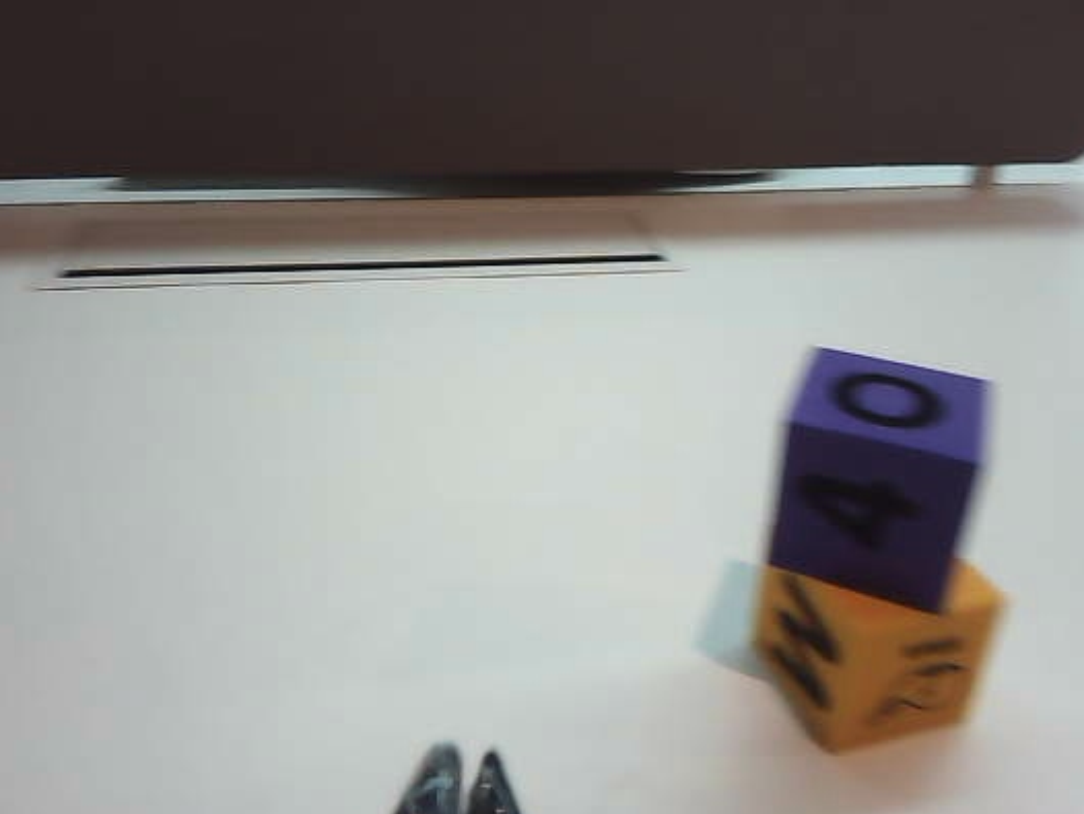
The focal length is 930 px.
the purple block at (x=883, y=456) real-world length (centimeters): 6.8
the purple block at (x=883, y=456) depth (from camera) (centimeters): 24.9
